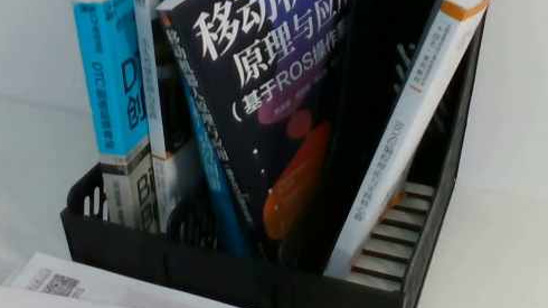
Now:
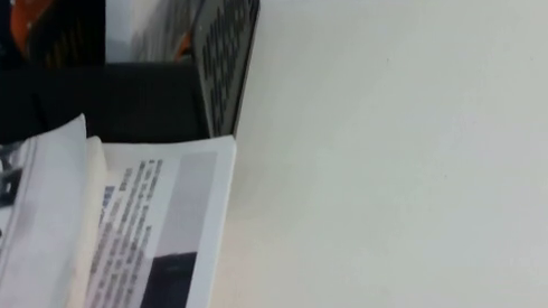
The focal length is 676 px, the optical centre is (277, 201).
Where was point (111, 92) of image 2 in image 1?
[332, 297]
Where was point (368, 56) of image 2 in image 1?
[543, 270]
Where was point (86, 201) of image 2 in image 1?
out of view
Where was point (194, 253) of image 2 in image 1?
out of view
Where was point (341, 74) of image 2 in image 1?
[515, 283]
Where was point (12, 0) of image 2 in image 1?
[270, 190]
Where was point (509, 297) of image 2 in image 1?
out of view
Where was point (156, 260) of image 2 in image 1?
out of view
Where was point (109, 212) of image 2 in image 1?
out of view
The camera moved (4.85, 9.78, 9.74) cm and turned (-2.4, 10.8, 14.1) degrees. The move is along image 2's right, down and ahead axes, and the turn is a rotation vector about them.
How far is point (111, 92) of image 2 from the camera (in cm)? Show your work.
Match in image 1: (332, 297)
Lens distortion: small
With the camera's turn undone = (332, 297) rotated by (2.4, -10.8, -14.1) degrees = (224, 268)
Parallax in y = 268 - 92 = 176 px
Pixels from centre = 268 - 201 = 67 px
Depth = (focal length * move down - pixels from centre * move ahead) / parallax = (676 * 9.78 - 67 * 9.74) / 176 = (6611.28 - 652.58) / 176 = 5958.7 / 176 = 33.9 cm
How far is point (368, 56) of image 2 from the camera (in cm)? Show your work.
Match in image 1: (543, 270)
Lens distortion: small
With the camera's turn undone = (543, 270) rotated by (2.4, -10.8, -14.1) degrees = (410, 191)
Parallax in y = 191 - 56 = 135 px
Pixels from centre = 191 - 201 = -10 px
Depth = (focal length * move down - pixels from centre * move ahead) / parallax = (676 * 9.78 - (-10) * 9.74) / 135 = (6611.28 - (-97.4)) / 135 = 6708.68 / 135 = 49.7 cm
